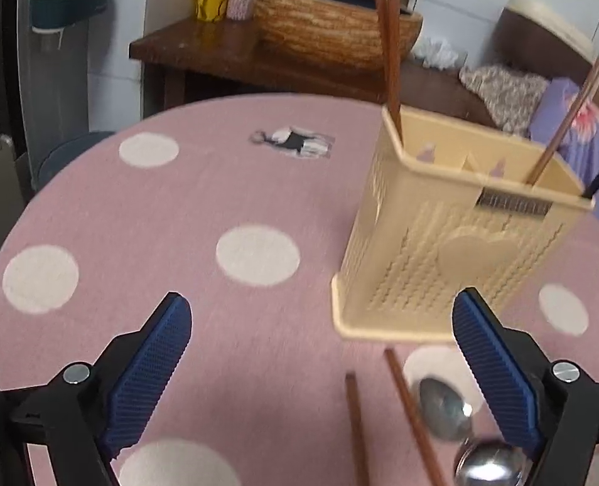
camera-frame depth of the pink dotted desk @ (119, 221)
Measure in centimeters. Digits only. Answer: 32.2
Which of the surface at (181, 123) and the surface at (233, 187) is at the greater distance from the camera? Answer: surface at (181, 123)
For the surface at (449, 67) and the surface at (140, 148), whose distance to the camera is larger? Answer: surface at (449, 67)
